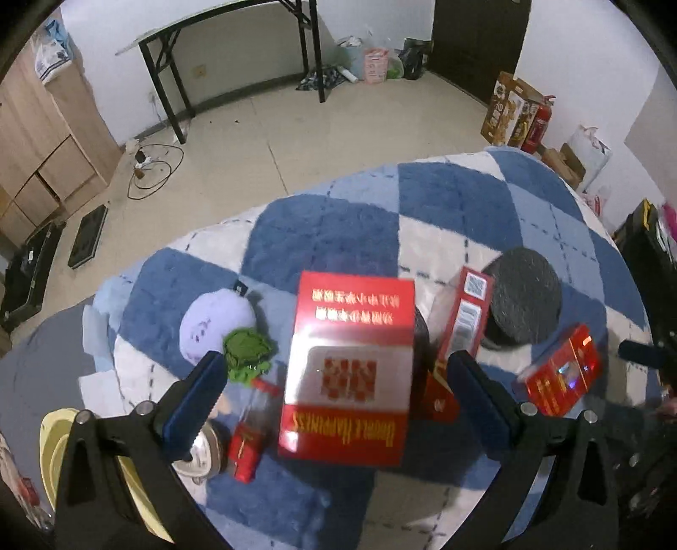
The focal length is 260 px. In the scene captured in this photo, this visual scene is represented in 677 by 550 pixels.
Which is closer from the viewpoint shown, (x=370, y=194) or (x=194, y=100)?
(x=370, y=194)

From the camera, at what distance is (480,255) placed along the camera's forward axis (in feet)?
0.67

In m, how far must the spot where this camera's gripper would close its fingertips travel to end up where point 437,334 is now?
0.06

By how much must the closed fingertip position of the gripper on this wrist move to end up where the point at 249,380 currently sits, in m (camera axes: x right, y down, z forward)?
(-0.059, 0.034, 0.034)

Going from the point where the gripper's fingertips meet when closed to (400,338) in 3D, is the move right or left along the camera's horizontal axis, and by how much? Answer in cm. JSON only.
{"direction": "right", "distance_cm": 3.0}

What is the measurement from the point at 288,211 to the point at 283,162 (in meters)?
0.90

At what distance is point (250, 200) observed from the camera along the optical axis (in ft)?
2.98

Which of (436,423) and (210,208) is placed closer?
(436,423)

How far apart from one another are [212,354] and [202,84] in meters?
1.91

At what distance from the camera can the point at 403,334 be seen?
0.11m

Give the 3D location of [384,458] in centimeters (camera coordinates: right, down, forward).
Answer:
(2.2, 7.8, 9.3)

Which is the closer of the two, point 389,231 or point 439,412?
point 439,412

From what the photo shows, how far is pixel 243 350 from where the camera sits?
0.15 meters

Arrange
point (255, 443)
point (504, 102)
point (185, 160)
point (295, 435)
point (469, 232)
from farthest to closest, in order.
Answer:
point (185, 160)
point (504, 102)
point (469, 232)
point (255, 443)
point (295, 435)

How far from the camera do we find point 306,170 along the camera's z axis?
0.97 meters

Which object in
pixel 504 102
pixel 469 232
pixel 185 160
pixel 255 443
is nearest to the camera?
pixel 255 443

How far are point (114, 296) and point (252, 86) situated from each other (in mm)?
1778

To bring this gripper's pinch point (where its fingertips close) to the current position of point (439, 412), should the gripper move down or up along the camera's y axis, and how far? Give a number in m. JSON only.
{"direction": "down", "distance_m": 0.033}

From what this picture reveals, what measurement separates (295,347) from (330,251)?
112 mm

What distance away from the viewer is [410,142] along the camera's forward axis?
1.05 metres

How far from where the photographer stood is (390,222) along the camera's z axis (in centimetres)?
21.9

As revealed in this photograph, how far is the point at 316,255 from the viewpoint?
0.21 meters

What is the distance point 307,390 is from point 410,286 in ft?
0.22

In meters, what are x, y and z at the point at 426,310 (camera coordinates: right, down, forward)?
(0.069, 0.023, 0.187)

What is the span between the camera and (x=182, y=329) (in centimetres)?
16.3

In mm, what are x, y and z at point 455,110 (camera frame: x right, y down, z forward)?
(739, -1043, 1222)

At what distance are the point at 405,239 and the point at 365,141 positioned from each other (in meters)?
1.03
